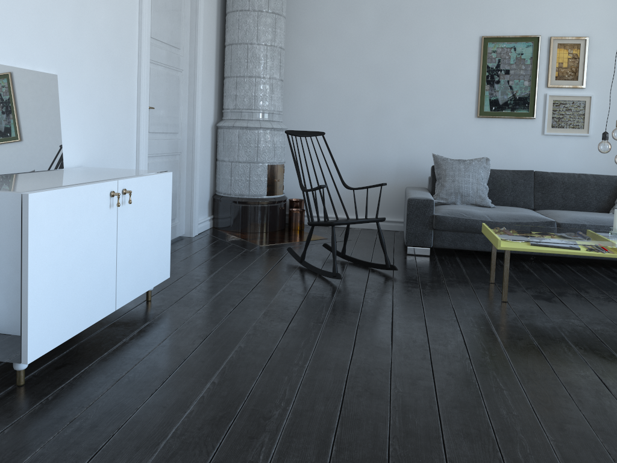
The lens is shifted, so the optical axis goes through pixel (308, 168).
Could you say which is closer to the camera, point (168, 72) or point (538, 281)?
point (538, 281)

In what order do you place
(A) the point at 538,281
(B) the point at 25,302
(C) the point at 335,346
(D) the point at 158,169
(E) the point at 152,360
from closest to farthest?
(B) the point at 25,302 < (E) the point at 152,360 < (C) the point at 335,346 < (A) the point at 538,281 < (D) the point at 158,169

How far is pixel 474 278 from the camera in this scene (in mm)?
3782

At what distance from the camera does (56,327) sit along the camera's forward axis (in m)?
2.04

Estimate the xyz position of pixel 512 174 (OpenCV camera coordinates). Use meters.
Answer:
(1.93, 0.06, 5.01)

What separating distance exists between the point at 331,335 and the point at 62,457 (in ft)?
4.36

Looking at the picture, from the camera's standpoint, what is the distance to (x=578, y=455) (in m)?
1.67

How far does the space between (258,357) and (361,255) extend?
215 cm

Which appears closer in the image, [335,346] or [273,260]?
[335,346]

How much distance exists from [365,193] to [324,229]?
0.59 meters

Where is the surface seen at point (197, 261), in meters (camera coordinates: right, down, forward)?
(-0.82, 0.69, 3.93)

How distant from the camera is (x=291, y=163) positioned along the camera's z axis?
574cm

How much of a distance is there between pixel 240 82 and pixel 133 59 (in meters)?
1.59

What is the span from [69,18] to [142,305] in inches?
64.2

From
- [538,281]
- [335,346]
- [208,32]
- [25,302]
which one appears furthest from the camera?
[208,32]

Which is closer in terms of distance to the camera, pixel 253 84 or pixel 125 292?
pixel 125 292

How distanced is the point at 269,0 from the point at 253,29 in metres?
0.33

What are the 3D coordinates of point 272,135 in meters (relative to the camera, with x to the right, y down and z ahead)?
(-0.35, -0.32, 5.19)

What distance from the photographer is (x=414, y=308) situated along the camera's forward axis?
9.99 ft

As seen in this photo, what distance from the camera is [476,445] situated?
1.71 m

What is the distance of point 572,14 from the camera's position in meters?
5.19

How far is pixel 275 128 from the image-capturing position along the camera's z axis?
5.18 metres

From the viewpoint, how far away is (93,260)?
89.4 inches
